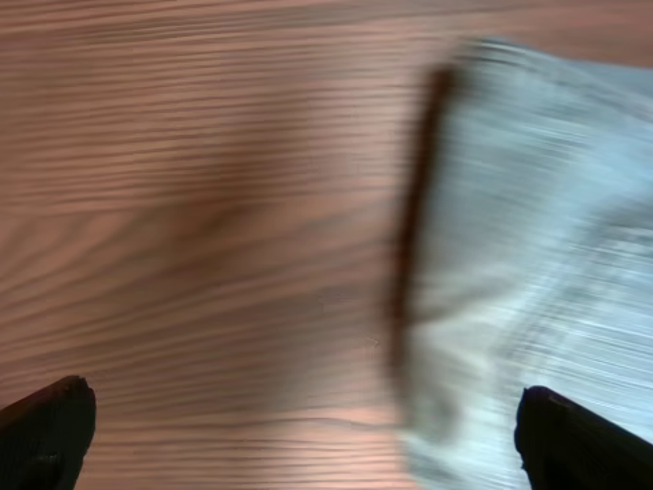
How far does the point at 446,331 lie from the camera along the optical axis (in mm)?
244

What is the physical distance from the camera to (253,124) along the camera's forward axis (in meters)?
0.219

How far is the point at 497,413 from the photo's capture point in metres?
0.255

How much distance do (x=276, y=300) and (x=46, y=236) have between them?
0.414 ft

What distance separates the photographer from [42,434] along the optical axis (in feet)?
0.248

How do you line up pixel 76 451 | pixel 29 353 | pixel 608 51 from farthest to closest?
1. pixel 29 353
2. pixel 608 51
3. pixel 76 451

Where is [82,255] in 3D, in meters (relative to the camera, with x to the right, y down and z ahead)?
(-0.130, 0.005, 0.229)

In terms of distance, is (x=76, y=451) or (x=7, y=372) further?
(x=7, y=372)

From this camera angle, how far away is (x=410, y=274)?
23.7 centimetres

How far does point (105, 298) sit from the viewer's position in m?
0.235

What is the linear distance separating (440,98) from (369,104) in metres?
0.035

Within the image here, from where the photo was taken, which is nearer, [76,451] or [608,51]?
[76,451]

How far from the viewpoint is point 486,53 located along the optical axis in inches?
8.50

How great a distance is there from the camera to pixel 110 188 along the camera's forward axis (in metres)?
0.223

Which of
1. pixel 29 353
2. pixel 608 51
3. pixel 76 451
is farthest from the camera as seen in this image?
pixel 29 353

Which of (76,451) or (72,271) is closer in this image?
(76,451)

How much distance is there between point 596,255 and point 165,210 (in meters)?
0.228

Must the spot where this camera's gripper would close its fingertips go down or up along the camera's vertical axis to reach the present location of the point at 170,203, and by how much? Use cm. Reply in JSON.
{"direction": "up", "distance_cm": 5.5}

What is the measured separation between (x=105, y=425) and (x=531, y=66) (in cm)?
29.9

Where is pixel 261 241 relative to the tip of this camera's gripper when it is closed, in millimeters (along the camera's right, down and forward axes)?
(-30, -36, 136)

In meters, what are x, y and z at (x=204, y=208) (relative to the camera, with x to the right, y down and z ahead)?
(-0.063, -0.019, 0.227)

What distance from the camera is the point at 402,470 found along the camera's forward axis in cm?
26.1

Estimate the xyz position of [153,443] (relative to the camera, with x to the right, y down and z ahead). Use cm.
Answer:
(-10.1, 11.5, 25.2)

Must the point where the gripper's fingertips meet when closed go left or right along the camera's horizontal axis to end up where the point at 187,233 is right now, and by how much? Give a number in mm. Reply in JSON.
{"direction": "left", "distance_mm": 69}

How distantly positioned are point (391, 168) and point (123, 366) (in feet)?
0.599

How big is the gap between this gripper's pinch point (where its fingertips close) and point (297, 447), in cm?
18.1

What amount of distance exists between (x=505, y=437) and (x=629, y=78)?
0.663 feet
